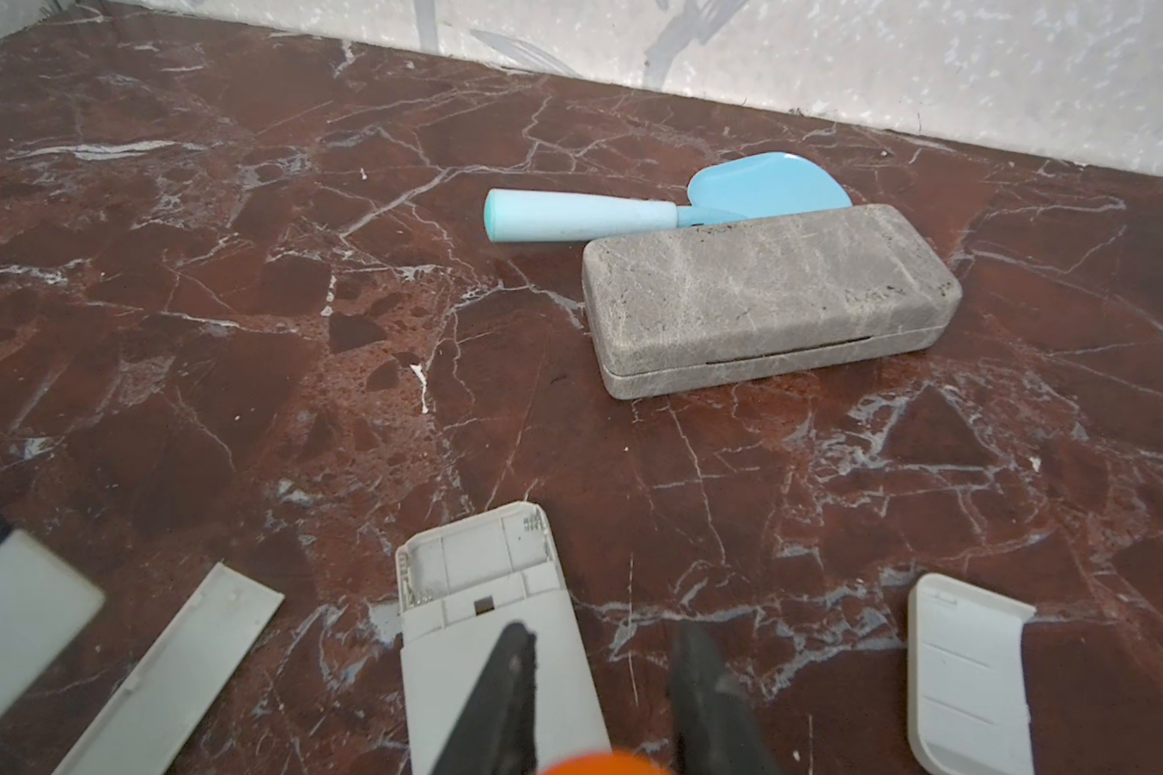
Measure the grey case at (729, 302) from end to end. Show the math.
Physical span ≈ 16.2 cm
Edges: (589, 322), (948, 271)
Span in the image = √((948 - 589)² + (322 - 271)²) = 363 px
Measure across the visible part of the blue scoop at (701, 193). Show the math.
Physical span ≈ 20.0 cm
Edges: (484, 222), (831, 177)
Span in the image = √((831 - 484)² + (222 - 177)²) = 350 px
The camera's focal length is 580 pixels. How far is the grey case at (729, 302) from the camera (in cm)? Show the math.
Depth = focal length × physical span / span in the image = 580 × 16.2 / 363 = 25.9 cm
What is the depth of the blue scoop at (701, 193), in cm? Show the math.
Depth = focal length × physical span / span in the image = 580 × 20.0 / 350 = 33.1 cm
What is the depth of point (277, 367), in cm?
26.6
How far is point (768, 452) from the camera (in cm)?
24.0
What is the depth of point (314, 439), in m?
0.242
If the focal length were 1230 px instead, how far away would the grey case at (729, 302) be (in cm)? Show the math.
Depth = focal length × physical span / span in the image = 1230 × 16.2 / 363 = 54.9 cm
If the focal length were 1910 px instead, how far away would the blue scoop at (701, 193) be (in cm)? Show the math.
Depth = focal length × physical span / span in the image = 1910 × 20.0 / 350 = 109.1 cm
